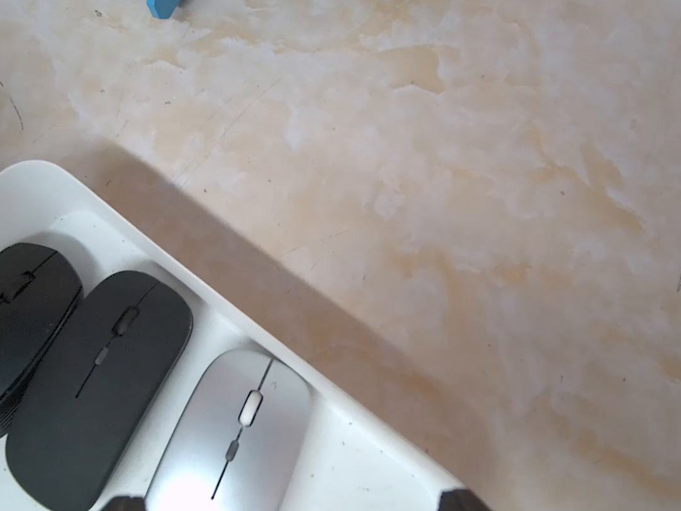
### Is the black mouse at [119, 344] small enough across to fit a 30 mm opening? Answer in JSON.
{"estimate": false}

### Estimate the distance between the camera and the black mouse at [119, 344]. Measure in millimetres. Answer in JSON.
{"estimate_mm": 201}

